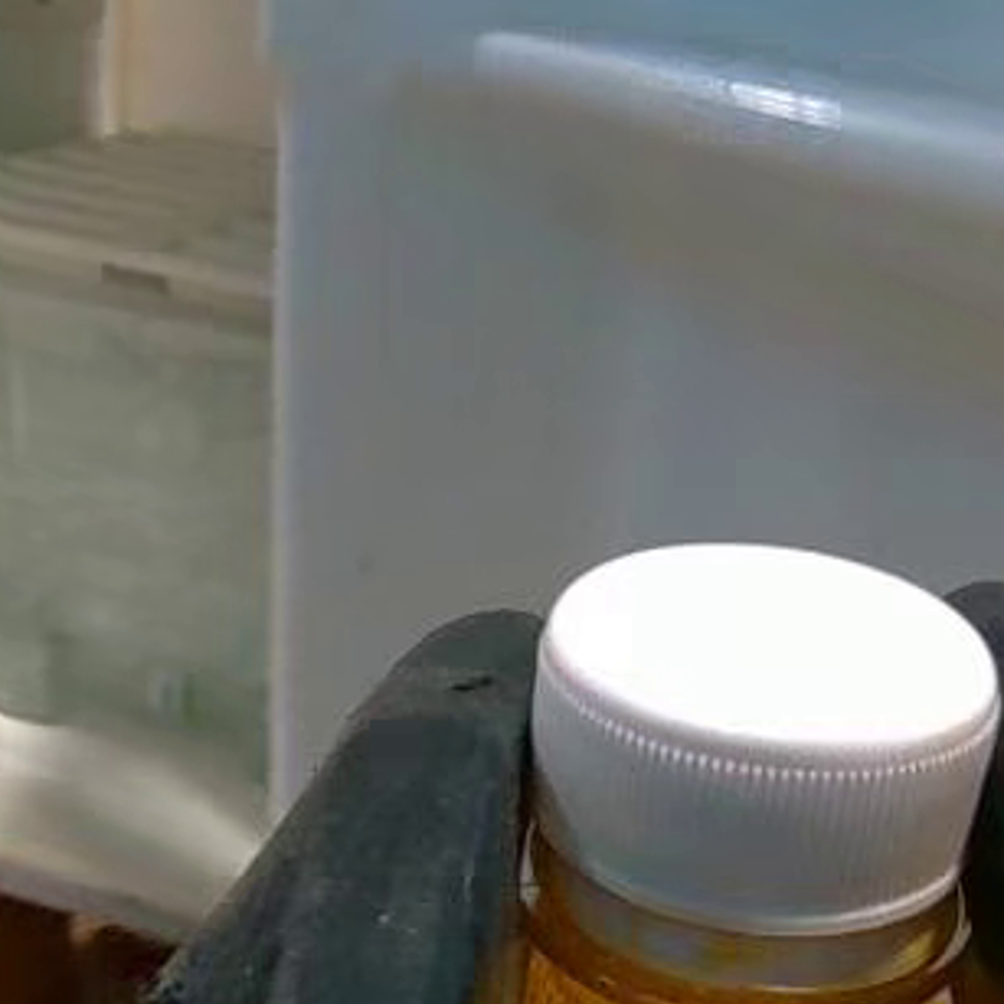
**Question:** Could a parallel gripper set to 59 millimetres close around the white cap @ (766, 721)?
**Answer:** Yep

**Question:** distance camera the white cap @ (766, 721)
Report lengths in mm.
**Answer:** 70 millimetres

